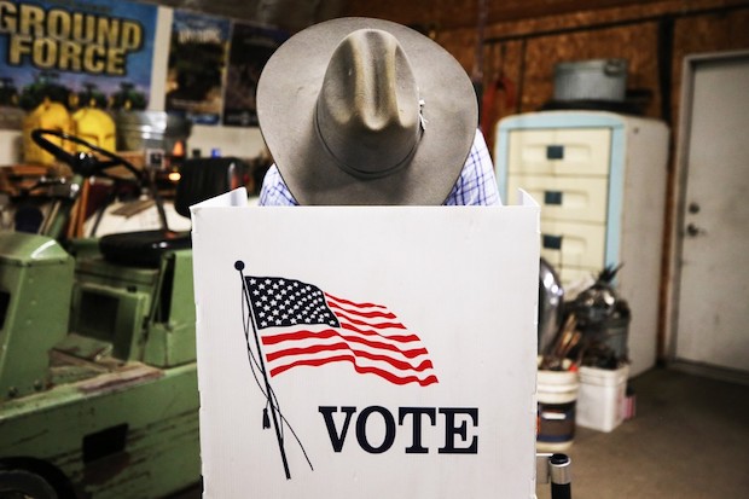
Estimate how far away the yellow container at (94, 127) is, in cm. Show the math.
Edge pixels: (71, 117), (116, 136)
Physical span ≈ 31.6 cm
Apparent span = √((116 - 71)² + (136 - 117)²) = 49 px
Focal length ≈ 720 px
Distance = focal length × physical span / apparent span = 720 × 31.6 / 49 = 464.3 cm
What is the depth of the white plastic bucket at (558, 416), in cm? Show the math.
Edge pixels: (558, 371), (557, 451)
Physical span ≈ 38.9 cm
Apparent span = √((558 - 557)² + (451 - 371)²) = 80 px
Distance = focal length × physical span / apparent span = 720 × 38.9 / 80 = 350.1 cm
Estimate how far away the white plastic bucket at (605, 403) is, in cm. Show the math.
Edge pixels: (601, 368), (601, 432)
Physical span ≈ 33.0 cm
Apparent span = 432 - 368 = 64 px
Distance = focal length × physical span / apparent span = 720 × 33.0 / 64 = 371.2 cm
